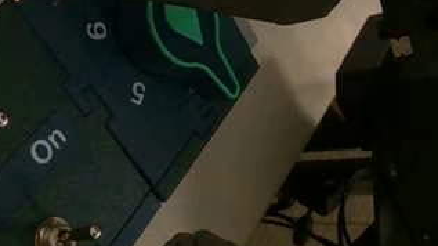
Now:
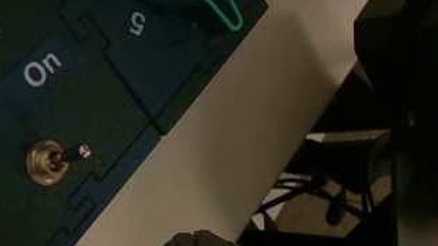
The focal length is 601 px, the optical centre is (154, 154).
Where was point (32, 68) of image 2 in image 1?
[39, 145]
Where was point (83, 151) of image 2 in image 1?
[93, 231]
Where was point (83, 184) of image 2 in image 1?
out of view
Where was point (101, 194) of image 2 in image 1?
out of view
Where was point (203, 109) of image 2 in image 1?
hidden
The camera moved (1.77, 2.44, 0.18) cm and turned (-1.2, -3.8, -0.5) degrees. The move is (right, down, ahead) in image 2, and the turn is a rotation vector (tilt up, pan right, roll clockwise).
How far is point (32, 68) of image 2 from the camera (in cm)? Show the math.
In image 1: (39, 145)
Lens distortion: small
With the camera's turn undone = (39, 145) rotated by (1.2, 3.8, 0.5) degrees = (80, 132)
Shift in y = 132 − 68 = 64 px
Pixels from centre = 132 − 154 = -22 px
Depth = (focal length × move down − pixels from centre × move ahead) ÷ shift = (601 × 2.44 − (-22) × 0.18) ÷ 64 = (1466.44 − (-3.96)) ÷ 64 = 1470.4 ÷ 64 = 23.0 cm
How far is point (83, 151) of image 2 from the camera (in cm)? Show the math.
In image 1: (93, 231)
Lens distortion: small
With the camera's turn undone = (93, 231) rotated by (1.2, 3.8, 0.5) degrees = (133, 218)
Shift in y = 218 − 151 = 67 px
Pixels from centre = 218 − 154 = 64 px
Depth = (focal length × move down − pixels from centre × move ahead) ÷ shift = (601 × 2.44 − 64 × 0.18) ÷ 67 = (1466.44 − 11.52) ÷ 67 = 1454.92 ÷ 67 = 21.7 cm
